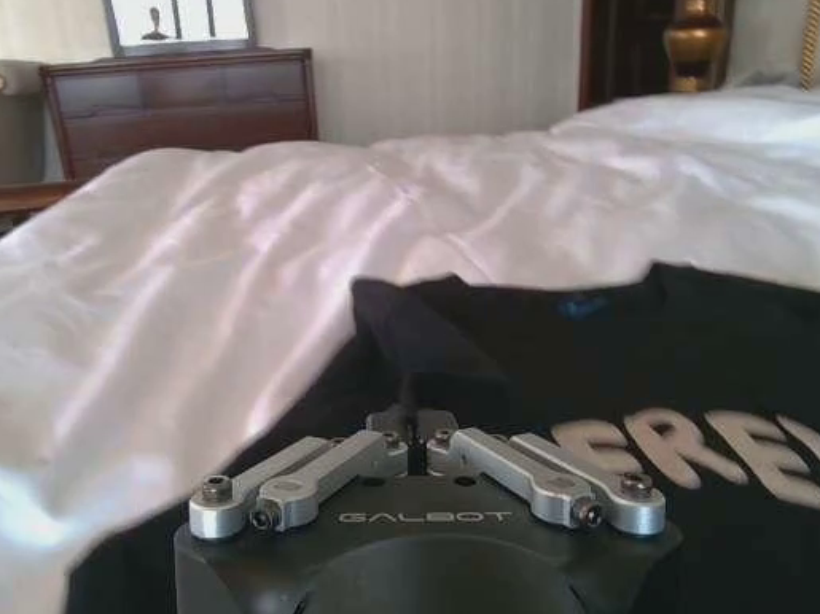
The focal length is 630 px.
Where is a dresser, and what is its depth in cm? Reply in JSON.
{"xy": [233, 99], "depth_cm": 282.8}
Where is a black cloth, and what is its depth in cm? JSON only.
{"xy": [745, 374], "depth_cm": 34.3}
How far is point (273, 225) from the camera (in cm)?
72.6
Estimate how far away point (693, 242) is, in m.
0.573
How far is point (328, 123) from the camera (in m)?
3.434
